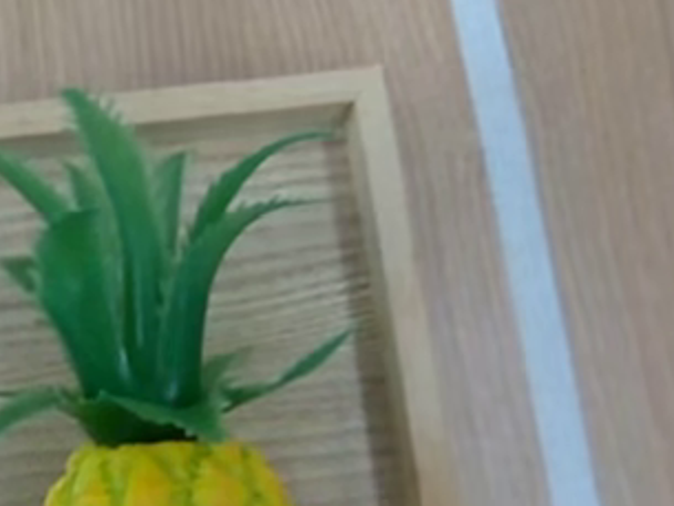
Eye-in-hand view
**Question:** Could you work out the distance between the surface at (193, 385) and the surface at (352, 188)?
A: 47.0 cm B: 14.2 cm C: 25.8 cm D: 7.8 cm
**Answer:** D

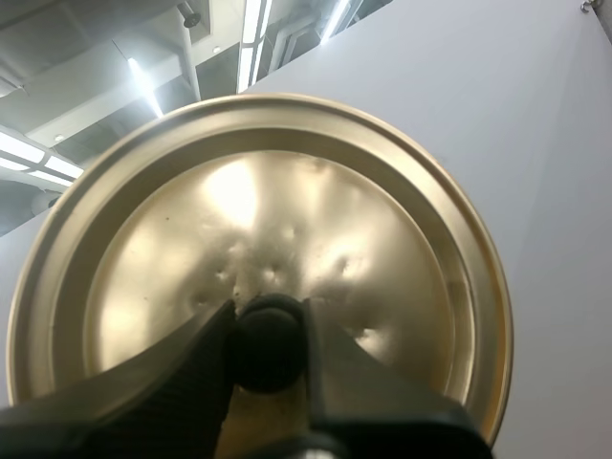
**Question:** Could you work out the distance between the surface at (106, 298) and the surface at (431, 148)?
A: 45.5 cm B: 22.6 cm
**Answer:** A

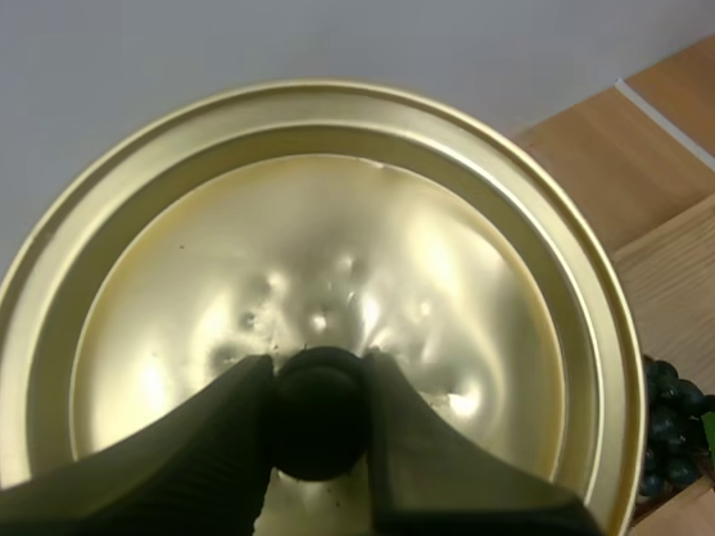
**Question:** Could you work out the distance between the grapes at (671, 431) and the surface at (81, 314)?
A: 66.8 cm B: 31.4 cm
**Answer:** B

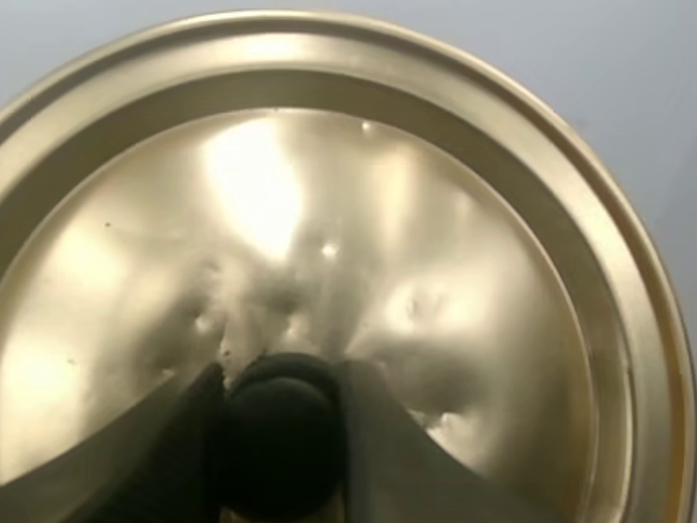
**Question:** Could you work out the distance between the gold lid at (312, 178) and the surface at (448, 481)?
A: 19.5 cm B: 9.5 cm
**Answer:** B

